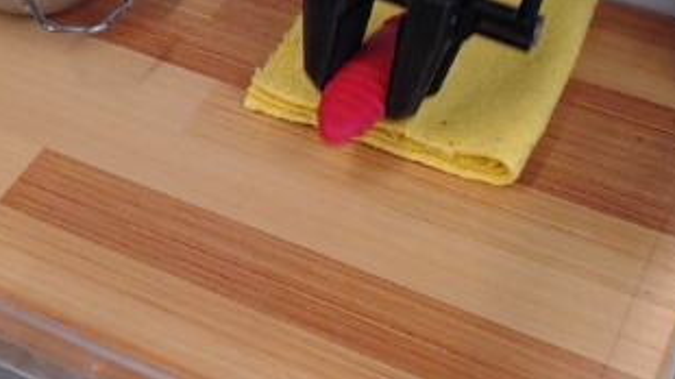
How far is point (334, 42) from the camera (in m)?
0.455
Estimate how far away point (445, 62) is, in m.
0.432
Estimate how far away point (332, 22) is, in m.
0.447
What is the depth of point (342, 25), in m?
0.456
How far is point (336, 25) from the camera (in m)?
0.450
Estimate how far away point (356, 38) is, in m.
0.474
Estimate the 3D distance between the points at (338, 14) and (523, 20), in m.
0.062
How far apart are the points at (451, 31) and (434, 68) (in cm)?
1.5
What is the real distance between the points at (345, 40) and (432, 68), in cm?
4.1
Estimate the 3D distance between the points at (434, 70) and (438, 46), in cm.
0.9
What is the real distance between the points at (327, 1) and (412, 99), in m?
0.044
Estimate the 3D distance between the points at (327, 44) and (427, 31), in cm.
3.8
